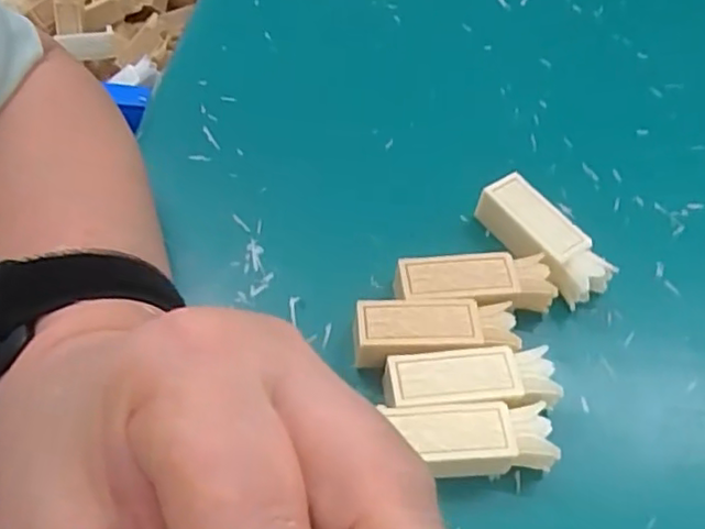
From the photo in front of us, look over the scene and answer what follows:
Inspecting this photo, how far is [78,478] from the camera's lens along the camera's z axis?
121mm

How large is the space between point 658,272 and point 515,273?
0.243ft

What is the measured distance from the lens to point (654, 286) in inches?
12.16

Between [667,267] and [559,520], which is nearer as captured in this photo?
[559,520]

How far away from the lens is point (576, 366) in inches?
11.00

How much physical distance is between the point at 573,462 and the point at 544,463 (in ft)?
0.057

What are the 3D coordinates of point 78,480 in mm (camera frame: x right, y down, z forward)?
(-49, 38, 121)

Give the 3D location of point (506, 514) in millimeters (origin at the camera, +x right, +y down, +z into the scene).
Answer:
(53, 86, 249)

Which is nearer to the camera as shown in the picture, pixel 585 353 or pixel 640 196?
pixel 585 353

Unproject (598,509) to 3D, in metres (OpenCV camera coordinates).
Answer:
(0.085, 0.085, 0.253)

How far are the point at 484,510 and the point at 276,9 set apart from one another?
29.8 centimetres

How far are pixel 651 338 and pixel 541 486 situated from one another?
8.3 centimetres

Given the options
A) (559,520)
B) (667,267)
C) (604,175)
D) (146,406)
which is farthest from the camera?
(604,175)

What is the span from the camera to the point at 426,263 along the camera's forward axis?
282mm

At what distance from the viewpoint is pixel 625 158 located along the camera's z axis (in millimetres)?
352

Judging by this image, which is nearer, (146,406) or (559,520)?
(146,406)

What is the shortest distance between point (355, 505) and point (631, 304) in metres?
0.224

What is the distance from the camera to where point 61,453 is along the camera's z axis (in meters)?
0.124

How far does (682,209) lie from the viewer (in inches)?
13.11

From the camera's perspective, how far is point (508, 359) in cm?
26.1

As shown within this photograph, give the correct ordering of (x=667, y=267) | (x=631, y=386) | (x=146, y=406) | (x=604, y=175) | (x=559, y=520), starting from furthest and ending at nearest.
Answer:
(x=604, y=175) → (x=667, y=267) → (x=631, y=386) → (x=559, y=520) → (x=146, y=406)

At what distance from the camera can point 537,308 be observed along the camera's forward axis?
28.8cm

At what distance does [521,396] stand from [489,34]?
0.236m
